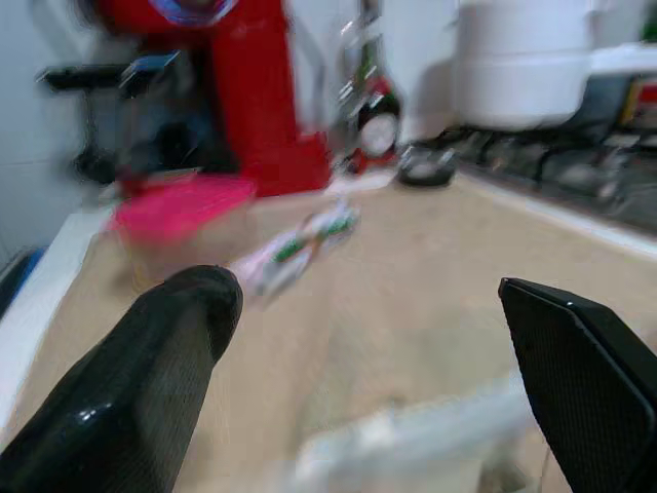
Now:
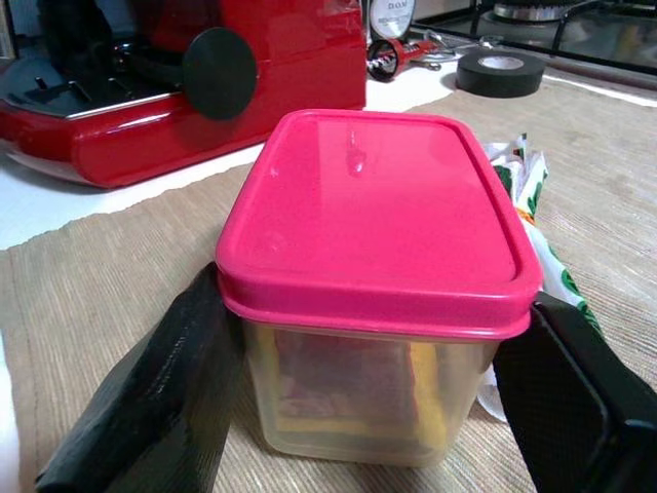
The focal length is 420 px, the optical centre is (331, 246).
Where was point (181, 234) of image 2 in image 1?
hidden
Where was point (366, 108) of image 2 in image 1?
[333, 190]
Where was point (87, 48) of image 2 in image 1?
[182, 148]
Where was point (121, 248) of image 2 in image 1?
hidden
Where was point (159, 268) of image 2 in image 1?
hidden
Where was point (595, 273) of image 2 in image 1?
[348, 266]
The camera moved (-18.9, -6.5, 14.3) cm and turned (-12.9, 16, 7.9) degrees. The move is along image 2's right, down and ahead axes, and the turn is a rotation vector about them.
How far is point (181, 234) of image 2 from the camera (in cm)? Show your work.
In image 1: hidden, so can't triangulate
Depth by eye ≈ 20.6 cm
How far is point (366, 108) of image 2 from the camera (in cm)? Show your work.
In image 1: (333, 190)
Lens distortion: small
With the camera's turn undone = (333, 190) rotated by (12.9, -16, -7.9) degrees = (193, 93)
Parallax in x = 193 − 366 = -173 px
Pixels from centre = 193 − 331 = -138 px
Depth = (focal length × move right − pixels from centre × move ahead) / parallax = (420 × (-18.9) − (-138) × 14.3) / (-173) = (-7938 − (-1973.4)) / (-173) = -5964.6 / (-173) = 34.5 cm
